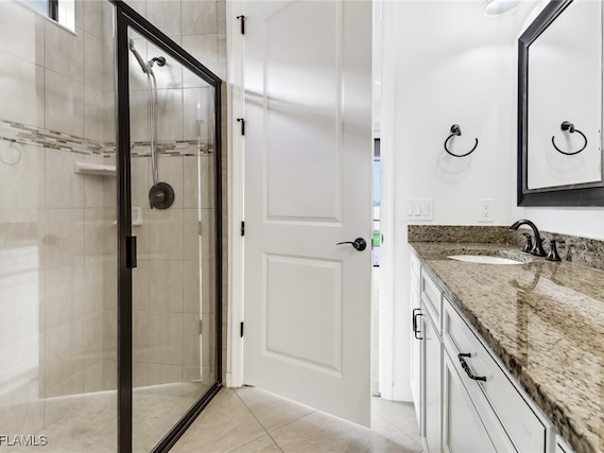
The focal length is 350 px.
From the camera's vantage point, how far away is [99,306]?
1608 mm

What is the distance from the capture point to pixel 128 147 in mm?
1503

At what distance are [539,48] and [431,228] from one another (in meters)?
1.00

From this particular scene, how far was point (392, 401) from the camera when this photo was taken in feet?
6.69

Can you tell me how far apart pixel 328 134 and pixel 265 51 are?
2.21 feet

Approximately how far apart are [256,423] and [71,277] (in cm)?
118

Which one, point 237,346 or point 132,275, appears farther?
point 237,346

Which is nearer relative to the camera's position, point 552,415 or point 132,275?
point 552,415

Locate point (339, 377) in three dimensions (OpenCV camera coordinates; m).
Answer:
(0.20, 0.79, 1.83)

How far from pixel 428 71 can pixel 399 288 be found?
1.26 metres

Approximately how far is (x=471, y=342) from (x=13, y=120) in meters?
1.87

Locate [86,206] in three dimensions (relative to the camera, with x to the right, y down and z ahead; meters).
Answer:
(-0.99, -0.09, 1.63)

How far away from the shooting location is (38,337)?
160 centimetres

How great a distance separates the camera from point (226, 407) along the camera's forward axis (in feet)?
6.60

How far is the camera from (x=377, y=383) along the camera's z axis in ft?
7.41

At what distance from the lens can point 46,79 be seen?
1608 mm

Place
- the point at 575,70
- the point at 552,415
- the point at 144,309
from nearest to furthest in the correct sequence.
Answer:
the point at 552,415 → the point at 575,70 → the point at 144,309

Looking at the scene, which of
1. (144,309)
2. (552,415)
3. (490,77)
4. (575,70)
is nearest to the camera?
(552,415)

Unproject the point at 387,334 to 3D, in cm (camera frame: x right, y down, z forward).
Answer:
(52, 65, 206)

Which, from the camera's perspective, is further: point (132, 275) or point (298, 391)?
point (298, 391)

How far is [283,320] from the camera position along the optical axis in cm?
203

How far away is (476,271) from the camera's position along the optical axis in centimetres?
110

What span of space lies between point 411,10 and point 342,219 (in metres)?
1.27
